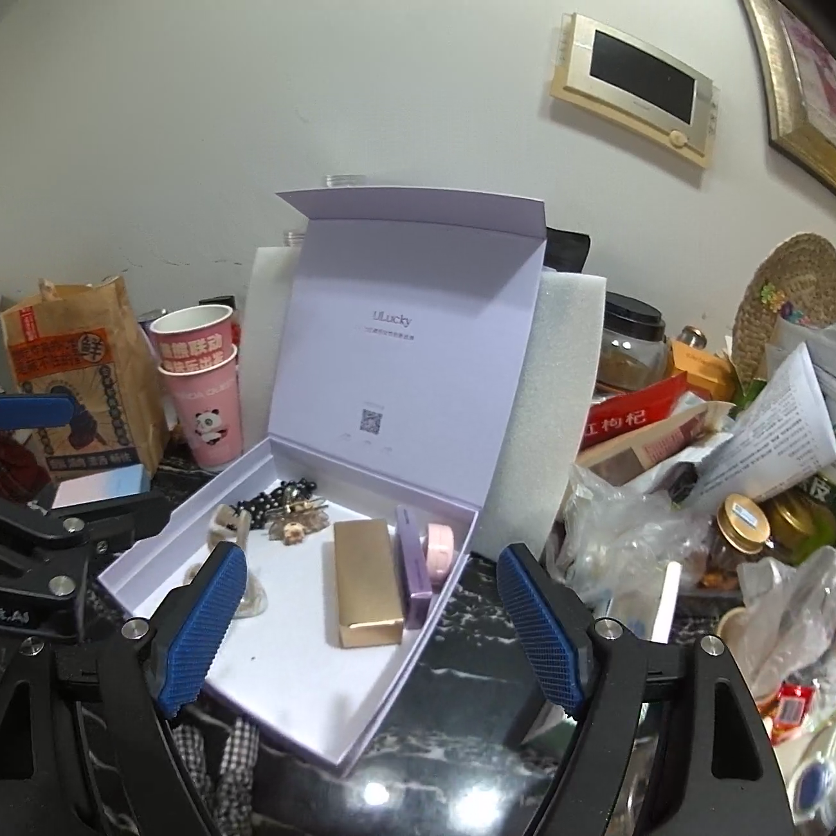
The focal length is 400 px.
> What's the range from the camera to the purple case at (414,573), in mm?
268mm.
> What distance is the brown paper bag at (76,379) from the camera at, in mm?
336mm.
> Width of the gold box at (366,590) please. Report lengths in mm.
46mm.
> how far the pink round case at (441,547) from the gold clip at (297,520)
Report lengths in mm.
136mm.
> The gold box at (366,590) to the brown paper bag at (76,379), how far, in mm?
364mm.
